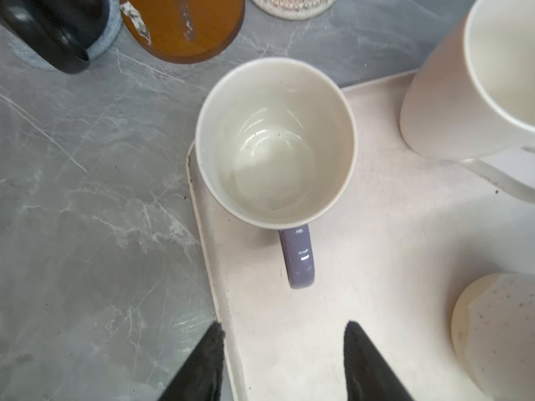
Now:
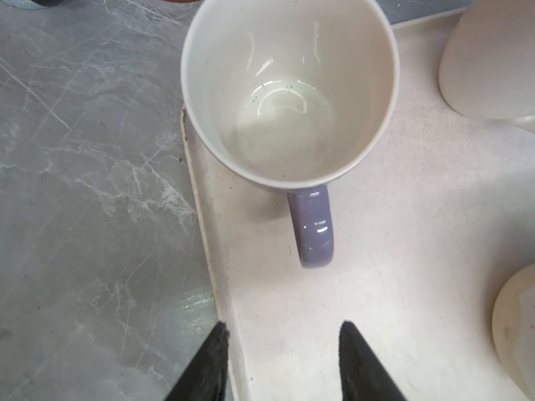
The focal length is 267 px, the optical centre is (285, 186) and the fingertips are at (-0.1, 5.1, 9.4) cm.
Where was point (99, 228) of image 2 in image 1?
[113, 259]
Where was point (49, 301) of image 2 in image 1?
[68, 326]
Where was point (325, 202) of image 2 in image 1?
[307, 235]
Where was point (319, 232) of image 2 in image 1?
[303, 259]
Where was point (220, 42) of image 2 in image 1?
[223, 114]
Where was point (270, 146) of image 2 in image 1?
[262, 183]
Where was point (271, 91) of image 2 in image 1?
[262, 138]
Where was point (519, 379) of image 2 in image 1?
[473, 376]
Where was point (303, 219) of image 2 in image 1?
[290, 249]
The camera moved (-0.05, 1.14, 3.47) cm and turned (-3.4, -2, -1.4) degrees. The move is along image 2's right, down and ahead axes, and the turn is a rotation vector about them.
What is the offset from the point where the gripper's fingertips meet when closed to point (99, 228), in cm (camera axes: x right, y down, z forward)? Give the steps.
In image 1: (113, 259)
Lens distortion: small
Without the rotation = (113, 259) rotated by (3.4, 2, 1.4) degrees = (127, 237)
Parallax in x = 127 - 99 = 28 px
Pixels from centre = 127 - 285 = -158 px
Depth = (focal length * move right - pixels from centre * move ahead) / parallax = (267 * (-0.05) - (-158) * 3.47) / 28 = (-13.35 - (-548.26)) / 28 = 534.91 / 28 = 19.1 cm
Right of the camera ≈ -13.3 cm
Down from the camera ≈ 2.8 cm
Offset = (right, down, depth) - fingertips = (-13.3, 2.8, 19.1) - (-0.1, 5.1, 9.4) = (-13.2, -2.3, 9.7) cm
Between the fingers? no
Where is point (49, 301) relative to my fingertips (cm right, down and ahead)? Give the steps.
In image 1: (68, 326)
Lens distortion: small
Without the rotation = (68, 326) rotated by (3.4, 2, 1.4) degrees = (86, 298)
Parallax in x = 86 - 49 = 37 px
Pixels from centre = 86 - 285 = -199 px
Depth = (focal length * move right - pixels from centre * move ahead) / parallax = (267 * (-0.05) - (-199) * 3.47) / 37 = (-13.35 - (-690.53)) / 37 = 677.18 / 37 = 18.3 cm
Right of the camera ≈ -16.2 cm
Down from the camera ≈ 7.4 cm
Offset = (right, down, depth) - fingertips = (-16.2, 7.4, 18.3) - (-0.1, 5.1, 9.4) = (-16.1, 2.3, 8.9) cm
Between the fingers? no
